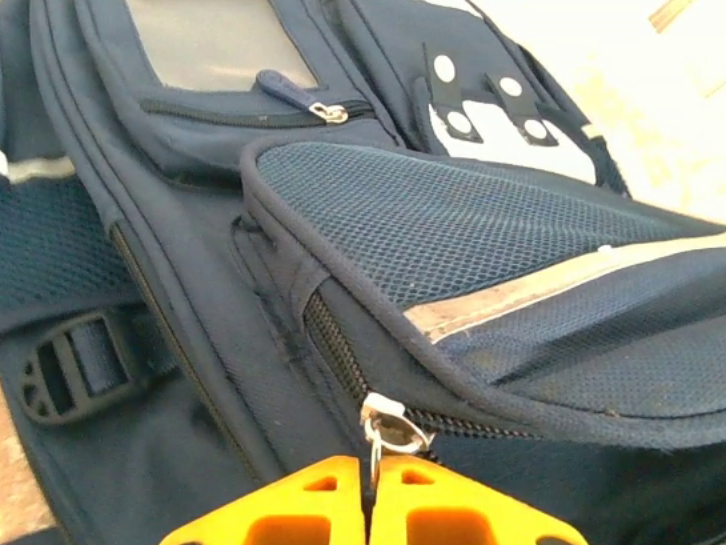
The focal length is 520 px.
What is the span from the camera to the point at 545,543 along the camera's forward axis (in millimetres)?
61

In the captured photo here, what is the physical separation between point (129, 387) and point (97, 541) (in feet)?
0.192

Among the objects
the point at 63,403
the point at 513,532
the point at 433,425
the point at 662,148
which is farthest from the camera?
the point at 662,148

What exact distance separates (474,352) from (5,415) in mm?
208

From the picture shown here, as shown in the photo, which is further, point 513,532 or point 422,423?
point 422,423

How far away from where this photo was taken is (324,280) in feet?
0.356

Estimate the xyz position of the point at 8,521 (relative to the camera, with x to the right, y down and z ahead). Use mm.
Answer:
(-139, 98, 199)

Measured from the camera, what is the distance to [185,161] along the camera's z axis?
7.13 inches

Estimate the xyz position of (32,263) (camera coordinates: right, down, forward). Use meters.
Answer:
(-0.130, -0.004, 0.203)

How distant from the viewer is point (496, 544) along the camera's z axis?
6.1cm

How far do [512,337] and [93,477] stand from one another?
6.95 inches

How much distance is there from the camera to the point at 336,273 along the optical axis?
107mm

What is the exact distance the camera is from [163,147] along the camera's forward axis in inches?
7.12

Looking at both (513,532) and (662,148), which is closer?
(513,532)

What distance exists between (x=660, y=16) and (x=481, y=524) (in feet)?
2.574

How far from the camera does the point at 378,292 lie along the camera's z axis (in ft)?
0.335

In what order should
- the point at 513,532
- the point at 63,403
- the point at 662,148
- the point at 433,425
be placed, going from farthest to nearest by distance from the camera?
the point at 662,148 → the point at 63,403 → the point at 433,425 → the point at 513,532

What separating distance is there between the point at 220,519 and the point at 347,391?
0.040m

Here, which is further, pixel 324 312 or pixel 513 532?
pixel 324 312

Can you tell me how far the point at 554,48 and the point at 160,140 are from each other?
46.1cm

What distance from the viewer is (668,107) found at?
0.566 m

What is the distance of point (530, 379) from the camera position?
0.099 metres

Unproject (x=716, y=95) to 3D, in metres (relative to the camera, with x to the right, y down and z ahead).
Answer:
(0.430, -0.215, 0.641)
